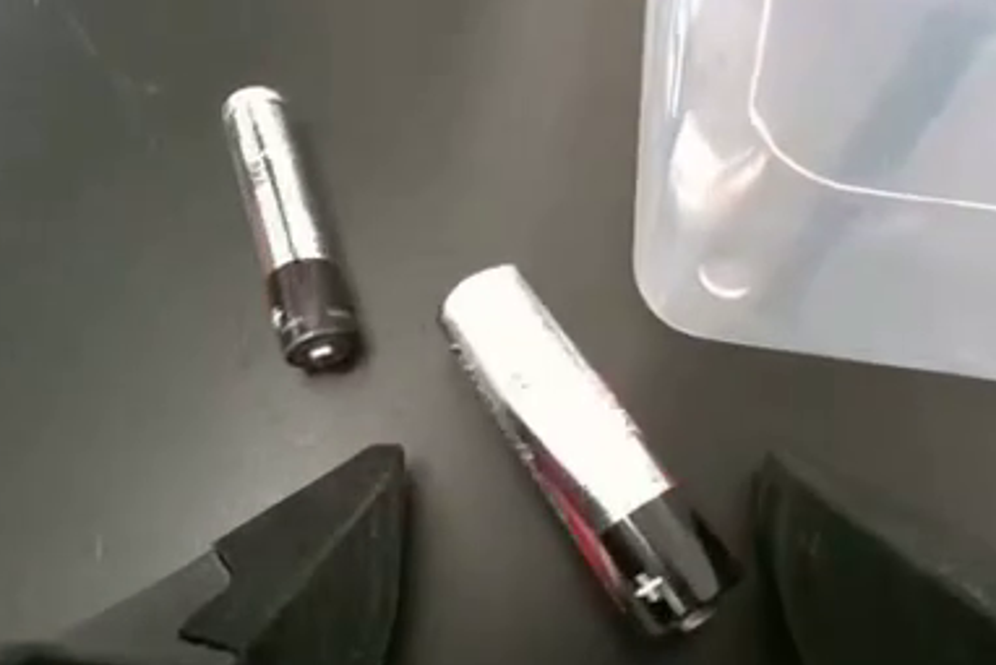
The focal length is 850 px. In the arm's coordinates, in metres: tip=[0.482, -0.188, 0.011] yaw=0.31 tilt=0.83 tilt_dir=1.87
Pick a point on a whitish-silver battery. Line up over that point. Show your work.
Whitish-silver battery: at (580, 447)
Where the gripper would land: (586, 491)
Offset right in the picture ≈ -0.002 m
Offset up in the picture ≈ 0.001 m
Picture right, in the arm's axes = (cos(yaw), sin(yaw)) = (cos(0.31), sin(0.31)) = (0.952, 0.305)
Picture up, in the arm's axes = (-sin(yaw), cos(yaw)) = (-0.305, 0.952)
Move = offset right × picture right + offset up × picture up = -0.002 × (0.952, 0.305) + 0.001 × (-0.305, 0.952) = (-0.002, 0.000) m
Goal = tip + move = (0.482, -0.188) + (-0.002, 0.000) = (0.480, -0.188) m
Distance to move = √((-0.002)² + 0.000²) = 0.002 m
Lined up to begin with (within 0.02 m)? 0.002 < 0.02, so yes
